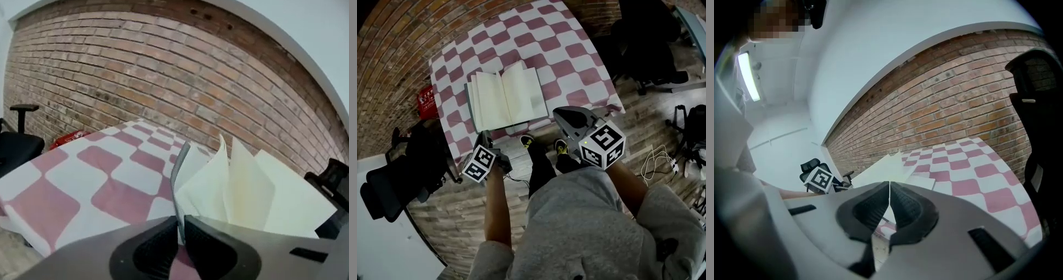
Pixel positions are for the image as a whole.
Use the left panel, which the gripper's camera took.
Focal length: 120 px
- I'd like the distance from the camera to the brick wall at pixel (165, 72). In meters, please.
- That's 0.556 m.
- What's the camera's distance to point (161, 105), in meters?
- Its depth is about 0.597 m.
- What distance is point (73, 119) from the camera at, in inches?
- Close to 26.5 in.
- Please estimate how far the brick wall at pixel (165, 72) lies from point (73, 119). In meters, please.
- About 0.656 m, straight-line.
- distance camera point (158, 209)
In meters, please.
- Approximately 0.164 m.
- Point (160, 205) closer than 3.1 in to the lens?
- no
